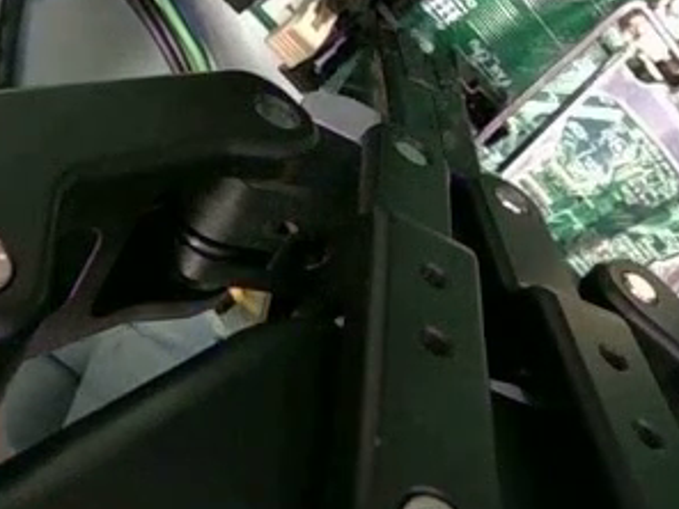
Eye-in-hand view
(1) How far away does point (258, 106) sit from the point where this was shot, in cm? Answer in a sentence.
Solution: The depth of point (258, 106) is 11 centimeters.
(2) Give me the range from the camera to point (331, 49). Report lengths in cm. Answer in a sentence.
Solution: The camera sees point (331, 49) at a depth of 15 centimeters.
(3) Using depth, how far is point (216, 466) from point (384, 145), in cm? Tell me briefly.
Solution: Straight-line distance, point (216, 466) to point (384, 145): 6 centimeters.
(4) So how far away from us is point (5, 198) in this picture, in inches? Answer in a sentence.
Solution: The camera is separated from point (5, 198) by 3 inches.
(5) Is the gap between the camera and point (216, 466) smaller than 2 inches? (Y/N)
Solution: N
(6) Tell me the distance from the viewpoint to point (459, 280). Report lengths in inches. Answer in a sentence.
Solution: Relative to the camera, point (459, 280) sits at a depth of 4 inches.
